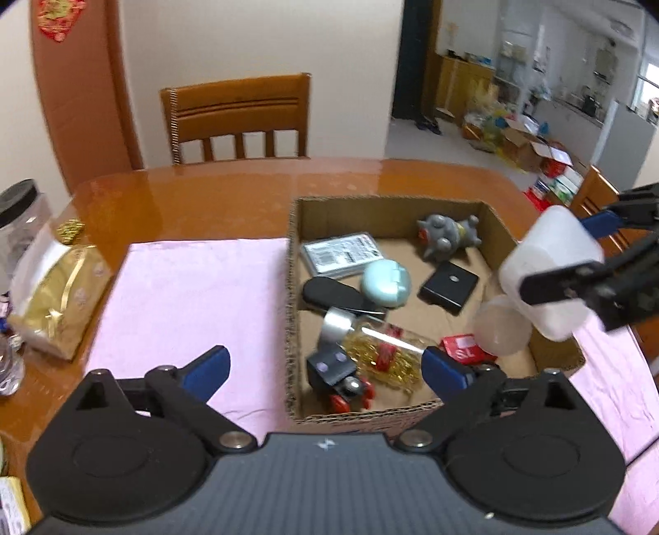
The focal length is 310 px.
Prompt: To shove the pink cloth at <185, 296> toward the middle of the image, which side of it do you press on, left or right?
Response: Left

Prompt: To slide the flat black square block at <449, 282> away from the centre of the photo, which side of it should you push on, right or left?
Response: Left

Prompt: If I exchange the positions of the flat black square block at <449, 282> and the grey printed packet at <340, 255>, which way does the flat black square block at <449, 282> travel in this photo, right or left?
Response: Left

